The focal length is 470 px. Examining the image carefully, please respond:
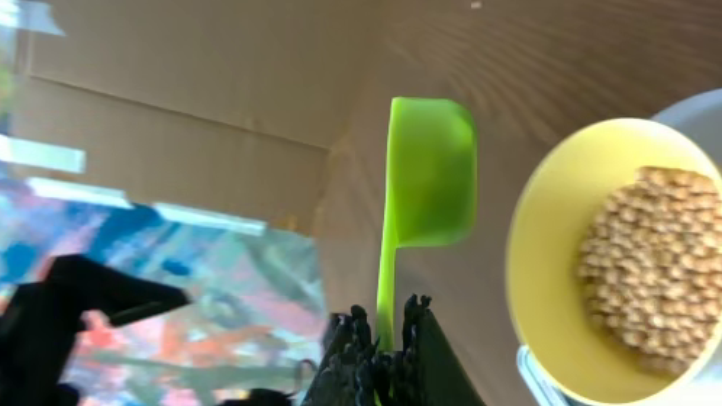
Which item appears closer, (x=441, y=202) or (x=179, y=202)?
(x=441, y=202)

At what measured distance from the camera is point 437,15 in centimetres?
63.4

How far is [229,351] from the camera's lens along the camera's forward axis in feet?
3.92

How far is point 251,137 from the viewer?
37.70 inches

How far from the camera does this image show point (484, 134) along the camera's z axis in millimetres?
458

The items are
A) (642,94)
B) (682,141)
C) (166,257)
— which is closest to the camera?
(682,141)

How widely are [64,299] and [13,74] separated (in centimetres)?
73.7

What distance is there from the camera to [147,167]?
94.9cm

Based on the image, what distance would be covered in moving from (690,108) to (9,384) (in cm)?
39.1

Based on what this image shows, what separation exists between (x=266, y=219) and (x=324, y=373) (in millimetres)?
999

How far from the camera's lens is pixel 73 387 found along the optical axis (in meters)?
0.31

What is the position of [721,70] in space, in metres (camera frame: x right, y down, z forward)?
(0.194, -0.071, 0.243)

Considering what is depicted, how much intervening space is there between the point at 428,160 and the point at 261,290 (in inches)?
42.03

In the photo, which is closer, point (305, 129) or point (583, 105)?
point (583, 105)

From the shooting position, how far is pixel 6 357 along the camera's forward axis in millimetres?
277

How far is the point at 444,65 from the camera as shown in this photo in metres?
0.58

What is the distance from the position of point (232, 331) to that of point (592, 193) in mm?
1071

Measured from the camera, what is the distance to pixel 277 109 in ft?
3.09

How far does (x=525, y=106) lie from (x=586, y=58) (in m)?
0.07

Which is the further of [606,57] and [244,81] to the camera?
[244,81]

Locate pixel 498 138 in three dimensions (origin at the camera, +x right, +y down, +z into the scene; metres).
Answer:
(0.128, -0.060, 0.434)

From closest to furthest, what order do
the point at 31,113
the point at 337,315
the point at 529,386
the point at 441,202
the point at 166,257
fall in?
the point at 441,202, the point at 529,386, the point at 337,315, the point at 31,113, the point at 166,257

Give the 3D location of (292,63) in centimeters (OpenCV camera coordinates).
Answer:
(-13.3, -27.1, 90.3)
